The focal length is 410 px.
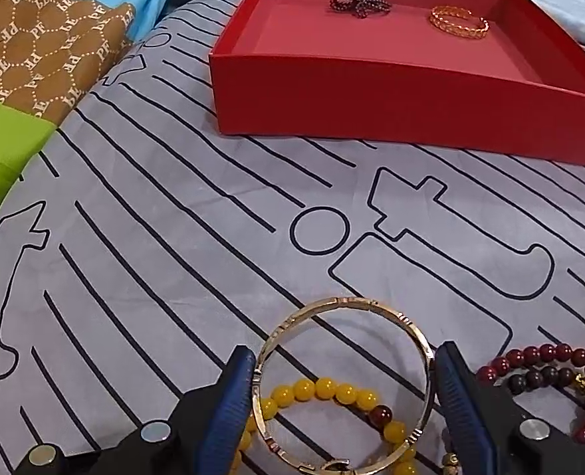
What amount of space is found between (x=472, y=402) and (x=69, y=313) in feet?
0.495

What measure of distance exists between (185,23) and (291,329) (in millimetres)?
295

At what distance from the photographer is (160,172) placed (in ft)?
0.656

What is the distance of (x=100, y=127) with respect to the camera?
22.4 centimetres

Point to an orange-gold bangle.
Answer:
(460, 19)

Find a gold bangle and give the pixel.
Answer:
(342,321)

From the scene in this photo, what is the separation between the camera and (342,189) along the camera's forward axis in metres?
0.191

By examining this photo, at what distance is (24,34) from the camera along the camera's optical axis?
0.835ft

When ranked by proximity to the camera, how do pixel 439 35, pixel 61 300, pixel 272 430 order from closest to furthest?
1. pixel 272 430
2. pixel 61 300
3. pixel 439 35

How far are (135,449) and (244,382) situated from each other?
41 mm

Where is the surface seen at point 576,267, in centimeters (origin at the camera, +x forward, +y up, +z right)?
(16.1, -1.4, 13.5)

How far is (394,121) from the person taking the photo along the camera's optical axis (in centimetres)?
20.0

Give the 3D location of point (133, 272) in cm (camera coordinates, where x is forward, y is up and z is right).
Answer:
(16.3, -1.4, -6.8)

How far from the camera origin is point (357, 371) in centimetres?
13.8

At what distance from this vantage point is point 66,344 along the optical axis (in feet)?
0.467

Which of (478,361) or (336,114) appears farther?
(336,114)

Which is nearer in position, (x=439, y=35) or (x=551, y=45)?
(x=551, y=45)

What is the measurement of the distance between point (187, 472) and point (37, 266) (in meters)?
0.140

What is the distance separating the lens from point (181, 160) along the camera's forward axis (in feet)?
0.670

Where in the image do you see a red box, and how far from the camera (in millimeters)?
(408, 112), 194 millimeters
